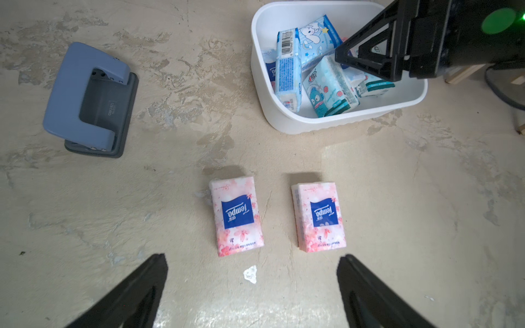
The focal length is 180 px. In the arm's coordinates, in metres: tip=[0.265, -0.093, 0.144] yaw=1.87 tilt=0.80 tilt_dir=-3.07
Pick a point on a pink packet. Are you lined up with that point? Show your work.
Pink packet: at (236, 208)
Spot straight below the gripper: (232, 242)
Gap right in the image ≈ 0.003 m
Gap up in the image ≈ 0.031 m
Image right, in the arm's axes = (cos(yaw), sin(yaw)) = (cos(1.87), sin(1.87)) = (-0.295, 0.956)
Image up, in the arm's axes = (-sin(yaw), cos(yaw)) = (-0.956, -0.295)
Move = gap right × image right + gap up × image up = 0.003 × (-0.295, 0.956) + 0.031 × (-0.956, -0.295) = (-0.031, -0.006) m
Goal = tip + move = (0.265, -0.093) + (-0.031, -0.006) = (0.234, -0.099) m
Length of the move = √((-0.031)² + (-0.006)²) = 0.032 m
Lined up (within 0.02 m)? 0.032 ≥ 0.02, so no
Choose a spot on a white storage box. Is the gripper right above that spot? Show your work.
White storage box: at (277, 16)
Spot straight below the gripper: (232, 242)
Gap right in the image ≈ 0.052 m
Gap up in the image ≈ 0.271 m
Image right, in the arm's axes = (cos(yaw), sin(yaw)) = (cos(1.87), sin(1.87)) = (-0.295, 0.956)
Image up, in the arm's axes = (-sin(yaw), cos(yaw)) = (-0.956, -0.295)
Move = gap right × image right + gap up × image up = 0.052 × (-0.295, 0.956) + 0.271 × (-0.956, -0.295) = (-0.274, -0.030) m
Goal = tip + move = (0.265, -0.093) + (-0.274, -0.030) = (-0.009, -0.123) m
Length of the move = √((-0.274)² + (-0.030)²) = 0.276 m
Lined up (within 0.02 m)? 0.276 ≥ 0.02, so no
